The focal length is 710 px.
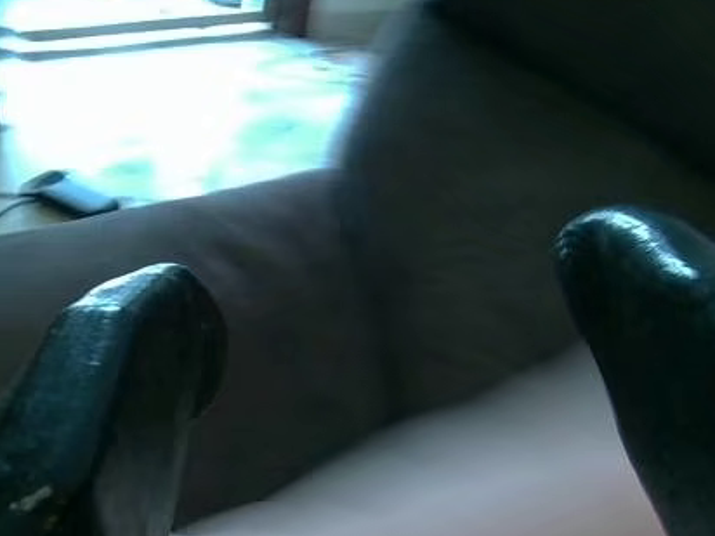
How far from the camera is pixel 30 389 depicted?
0.06m

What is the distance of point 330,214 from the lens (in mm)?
669

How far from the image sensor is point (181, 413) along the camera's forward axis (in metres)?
0.09

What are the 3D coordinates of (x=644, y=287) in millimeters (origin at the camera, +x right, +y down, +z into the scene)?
(33, 2, 81)

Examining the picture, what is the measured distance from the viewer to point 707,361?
0.228 ft

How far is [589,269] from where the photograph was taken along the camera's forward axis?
96 millimetres

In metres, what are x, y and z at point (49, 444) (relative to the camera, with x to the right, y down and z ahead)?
(-0.026, 0.015, 0.056)

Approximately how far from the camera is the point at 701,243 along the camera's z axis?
0.264ft

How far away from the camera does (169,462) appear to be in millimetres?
79

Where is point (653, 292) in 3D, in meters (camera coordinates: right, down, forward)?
(0.033, 0.003, 0.079)

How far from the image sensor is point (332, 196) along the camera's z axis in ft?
2.18

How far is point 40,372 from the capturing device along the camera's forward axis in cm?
6.4
